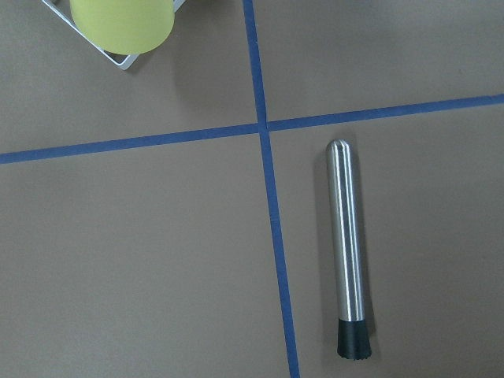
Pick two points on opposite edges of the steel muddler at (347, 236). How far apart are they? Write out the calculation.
Actual size ≈ 21.4 cm
Edge pixels: (342, 140), (354, 359)
Apparent size = sqrt((354 - 342)^2 + (359 - 140)^2) = 219 px
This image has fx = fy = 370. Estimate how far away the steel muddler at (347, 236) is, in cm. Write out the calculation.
Depth = focal length * actual size / apparent size = 370 * 21.4 / 219 = 36.2 cm
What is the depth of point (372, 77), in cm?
36.7
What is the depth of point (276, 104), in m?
0.365
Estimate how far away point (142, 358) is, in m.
0.364
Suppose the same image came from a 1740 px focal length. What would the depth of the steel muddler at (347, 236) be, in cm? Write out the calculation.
Depth = focal length * actual size / apparent size = 1740 * 21.4 / 219 = 170.0 cm
